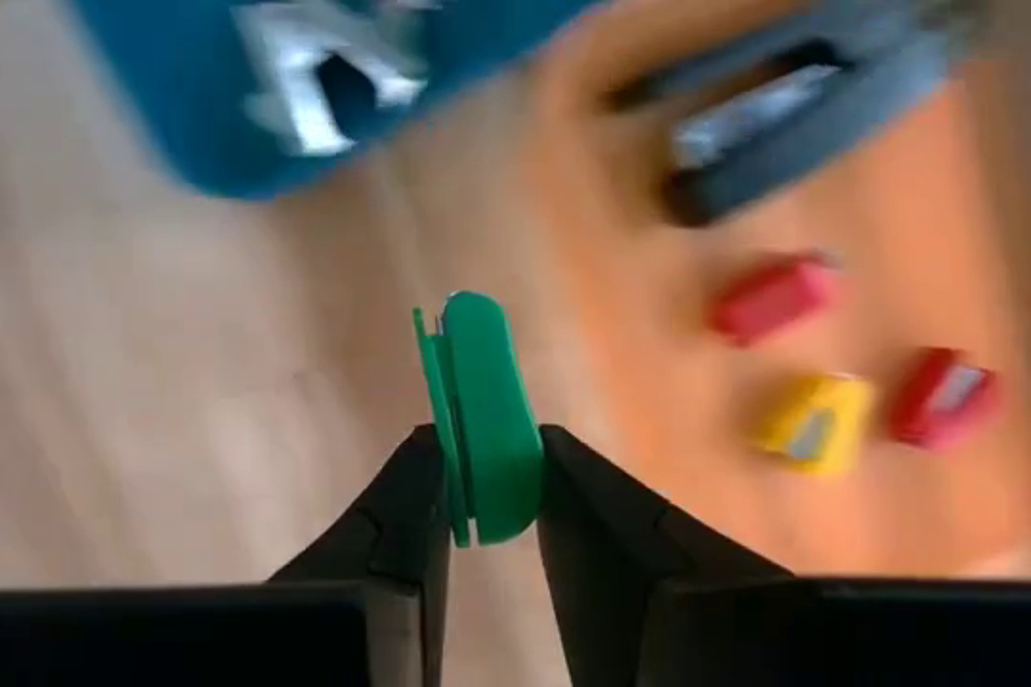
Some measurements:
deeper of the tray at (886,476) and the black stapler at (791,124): tray
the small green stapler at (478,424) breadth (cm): 1.5
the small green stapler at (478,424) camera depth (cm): 9.7
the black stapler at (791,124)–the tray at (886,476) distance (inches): 5.9
